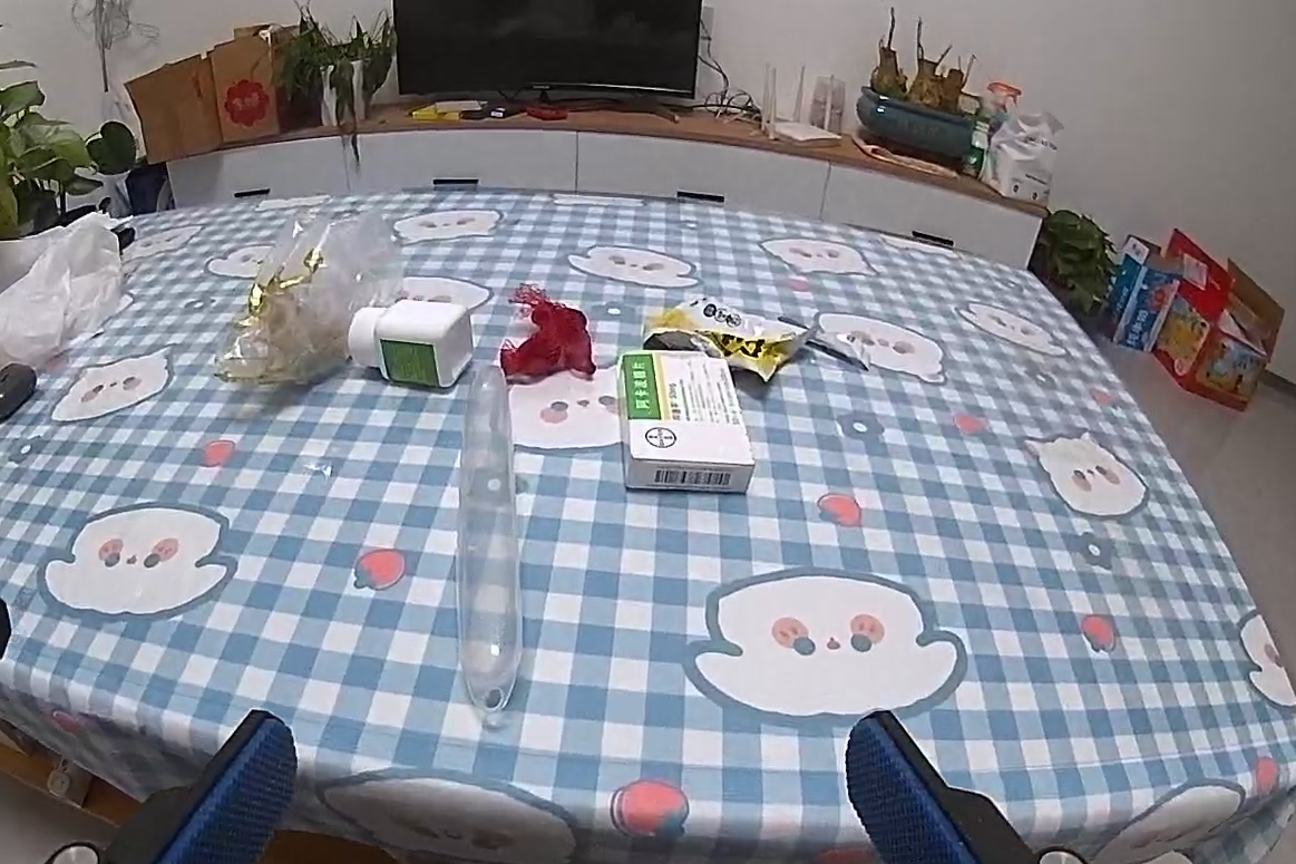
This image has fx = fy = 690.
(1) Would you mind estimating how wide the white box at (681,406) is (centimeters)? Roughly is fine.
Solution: approximately 6 centimeters
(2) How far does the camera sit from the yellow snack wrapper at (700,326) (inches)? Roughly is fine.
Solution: approximately 17 inches
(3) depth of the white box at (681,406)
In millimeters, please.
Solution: approximately 348 millimeters
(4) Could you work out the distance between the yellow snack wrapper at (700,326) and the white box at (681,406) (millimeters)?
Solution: approximately 121 millimeters
